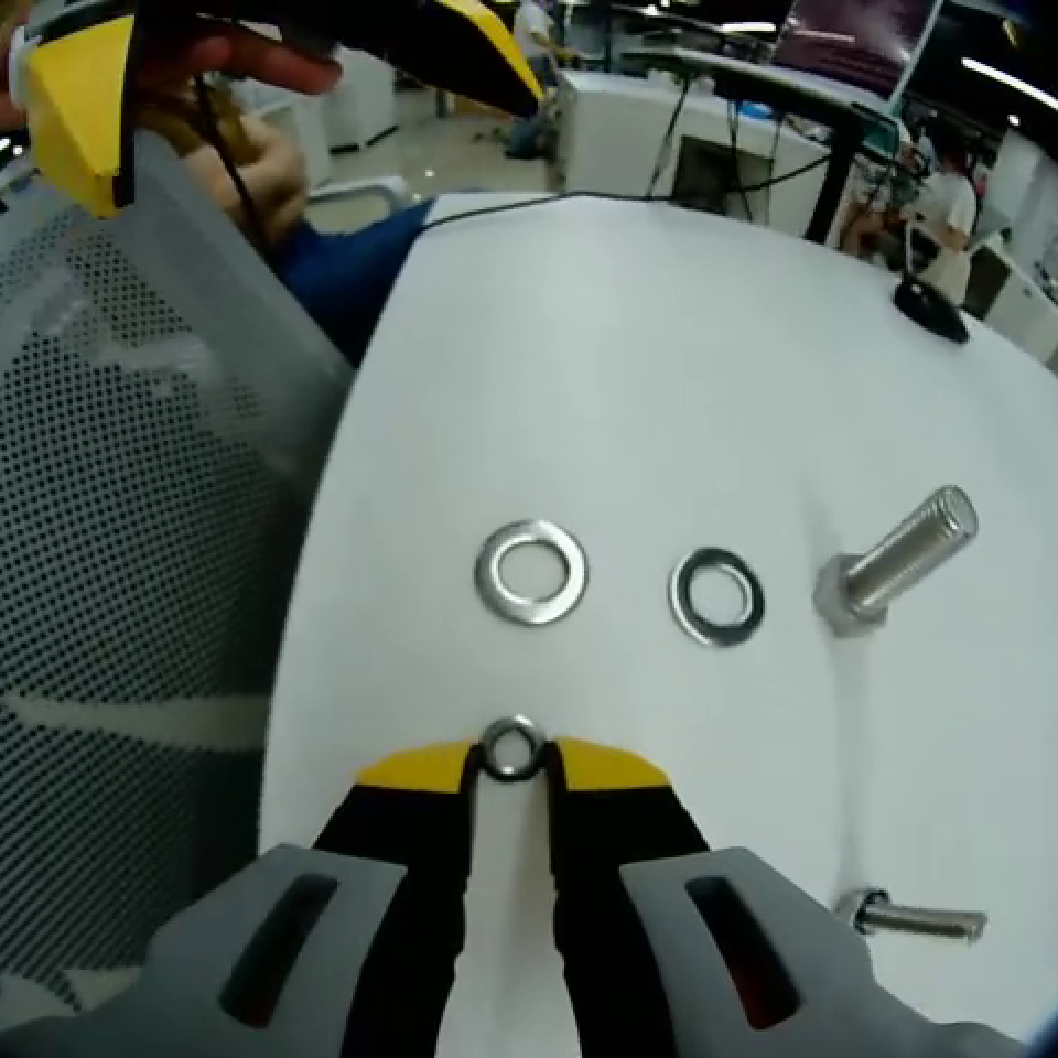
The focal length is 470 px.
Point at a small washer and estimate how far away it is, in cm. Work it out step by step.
Location: (514, 607)
Endpoints: (474, 573), (585, 573)
Apparent size = 585 − 474 = 111 px
Physical size ≈ 3.6 cm
Distance from the camera = focal length × physical size / apparent size = 470 × 3.6 / 111 = 15.2 cm
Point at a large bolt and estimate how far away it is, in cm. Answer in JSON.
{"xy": [858, 585], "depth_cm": 12.3}
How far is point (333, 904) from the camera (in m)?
0.04
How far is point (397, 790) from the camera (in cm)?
8.0
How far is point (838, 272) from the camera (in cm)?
28.5
